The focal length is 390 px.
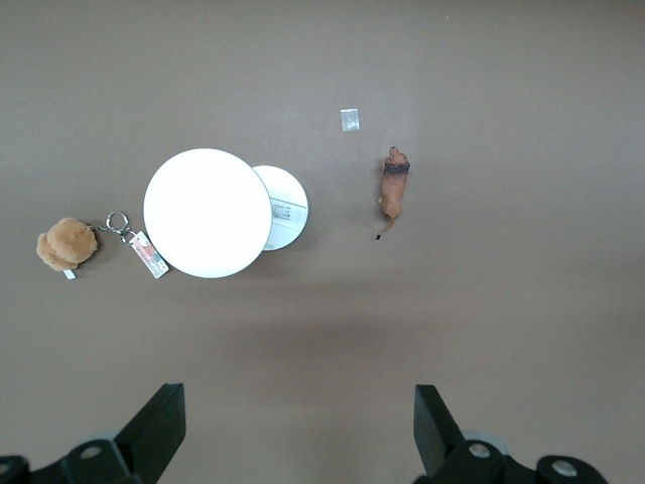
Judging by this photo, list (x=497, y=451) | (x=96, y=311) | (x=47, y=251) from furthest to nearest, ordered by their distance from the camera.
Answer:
(x=96, y=311), (x=47, y=251), (x=497, y=451)

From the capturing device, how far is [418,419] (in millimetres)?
143

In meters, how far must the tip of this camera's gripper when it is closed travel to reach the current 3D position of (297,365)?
0.466

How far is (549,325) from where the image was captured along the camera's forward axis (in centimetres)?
60.7

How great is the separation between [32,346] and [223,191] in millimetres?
488

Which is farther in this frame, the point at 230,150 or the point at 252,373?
the point at 252,373

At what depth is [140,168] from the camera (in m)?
0.567

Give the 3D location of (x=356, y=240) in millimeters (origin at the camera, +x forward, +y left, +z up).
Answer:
(585, -46, 9)

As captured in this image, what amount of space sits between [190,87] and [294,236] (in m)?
0.258

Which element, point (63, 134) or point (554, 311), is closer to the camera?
point (63, 134)

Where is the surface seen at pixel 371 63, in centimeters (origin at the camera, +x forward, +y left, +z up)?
(54.9, -6.4, 25.9)

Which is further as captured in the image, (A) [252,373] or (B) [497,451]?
(A) [252,373]

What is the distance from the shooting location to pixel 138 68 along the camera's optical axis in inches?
21.52

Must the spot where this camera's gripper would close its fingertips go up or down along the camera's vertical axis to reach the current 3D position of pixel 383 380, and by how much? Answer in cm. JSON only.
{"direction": "down", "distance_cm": 15.0}

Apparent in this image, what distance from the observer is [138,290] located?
0.592 m

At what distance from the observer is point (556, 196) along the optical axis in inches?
22.77

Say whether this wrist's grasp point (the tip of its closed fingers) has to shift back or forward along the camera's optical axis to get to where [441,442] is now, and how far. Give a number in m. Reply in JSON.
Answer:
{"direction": "back", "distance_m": 0.051}

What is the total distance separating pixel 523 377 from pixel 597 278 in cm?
19.1

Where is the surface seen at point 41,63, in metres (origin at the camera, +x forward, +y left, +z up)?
(0.544, 0.399, 0.257)

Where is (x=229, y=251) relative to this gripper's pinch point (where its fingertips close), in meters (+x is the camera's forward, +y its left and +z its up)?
(0.195, 0.078, 0.057)

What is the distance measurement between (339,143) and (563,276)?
39.9 centimetres

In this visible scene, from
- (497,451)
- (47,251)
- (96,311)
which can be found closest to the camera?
(497,451)

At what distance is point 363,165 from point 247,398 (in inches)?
15.93

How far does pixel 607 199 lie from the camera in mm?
580

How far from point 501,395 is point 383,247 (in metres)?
0.310

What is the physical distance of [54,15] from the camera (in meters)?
0.535

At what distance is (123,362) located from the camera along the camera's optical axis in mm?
608
